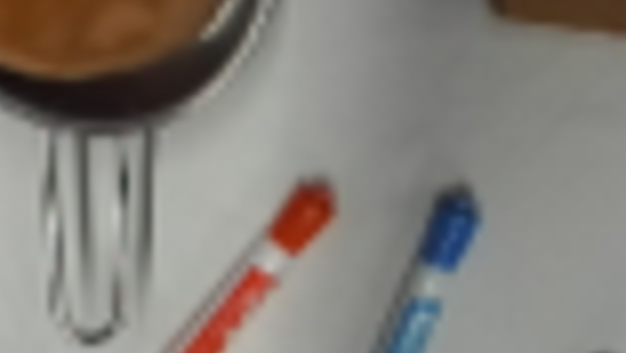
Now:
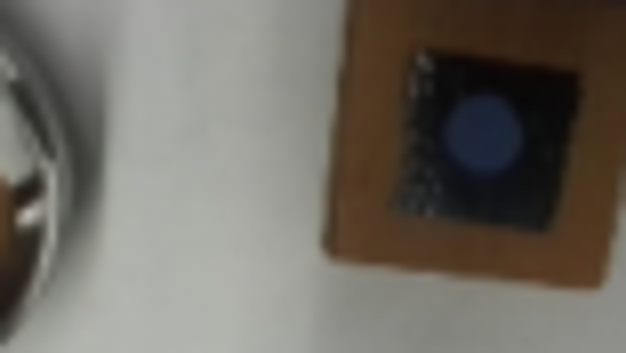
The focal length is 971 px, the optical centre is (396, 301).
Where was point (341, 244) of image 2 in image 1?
[509, 4]
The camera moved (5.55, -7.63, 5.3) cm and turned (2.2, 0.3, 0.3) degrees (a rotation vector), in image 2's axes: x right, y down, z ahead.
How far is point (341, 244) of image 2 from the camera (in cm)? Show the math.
In image 1: (509, 4)
Lens distortion: small
Corrected for the turn = (509, 4) rotated by (-2.2, -0.3, -0.3) degrees = (501, 44)
Disparity in y = 44 - 244 = -200 px
Pixels from centre = 44 - 301 = -257 px
Depth = (focal length · move down - pixels from centre · move ahead) / disparity = (971 · (-7.63) - (-257) · 5.3) / (-200) = (-7408.73 - (-1362.1)) / (-200) = -6046.63 / (-200) = 30.2 cm
